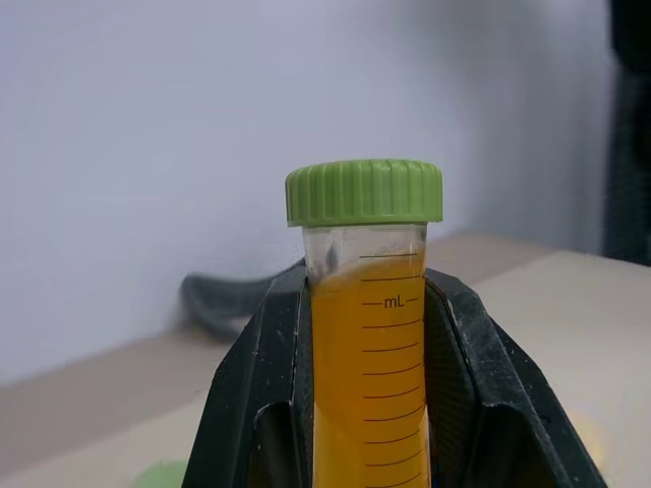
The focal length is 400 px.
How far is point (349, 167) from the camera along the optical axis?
2.90 inches

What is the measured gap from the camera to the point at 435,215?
8.0 centimetres

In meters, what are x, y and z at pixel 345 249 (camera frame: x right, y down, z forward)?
(0.004, 0.001, 0.078)

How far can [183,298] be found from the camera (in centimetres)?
50.5

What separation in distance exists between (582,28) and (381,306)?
41.65 inches

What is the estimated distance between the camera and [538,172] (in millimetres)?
880

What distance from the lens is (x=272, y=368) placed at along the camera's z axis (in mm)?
62

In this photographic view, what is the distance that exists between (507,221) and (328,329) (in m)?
0.876

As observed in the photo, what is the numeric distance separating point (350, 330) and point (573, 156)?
3.385ft

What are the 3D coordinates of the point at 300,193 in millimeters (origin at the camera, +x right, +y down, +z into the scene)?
(-5, -10, 79)

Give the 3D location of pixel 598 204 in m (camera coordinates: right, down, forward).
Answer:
(0.681, -0.099, 0.993)

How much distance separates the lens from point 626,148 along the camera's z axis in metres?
0.919

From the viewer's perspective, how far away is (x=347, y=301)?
7.9cm

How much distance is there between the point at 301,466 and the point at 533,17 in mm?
977

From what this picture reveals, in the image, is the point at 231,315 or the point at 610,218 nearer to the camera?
the point at 231,315

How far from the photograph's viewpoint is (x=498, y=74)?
0.790 m

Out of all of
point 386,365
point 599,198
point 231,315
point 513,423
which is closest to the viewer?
point 513,423

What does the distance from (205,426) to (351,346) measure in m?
0.032

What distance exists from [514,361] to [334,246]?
37 mm

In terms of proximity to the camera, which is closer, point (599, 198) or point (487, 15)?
point (487, 15)

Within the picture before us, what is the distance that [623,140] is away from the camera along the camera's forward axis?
0.920 meters

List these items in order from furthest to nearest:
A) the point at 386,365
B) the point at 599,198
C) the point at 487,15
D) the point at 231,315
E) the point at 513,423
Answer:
the point at 599,198, the point at 487,15, the point at 231,315, the point at 386,365, the point at 513,423

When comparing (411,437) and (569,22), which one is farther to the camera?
(569,22)
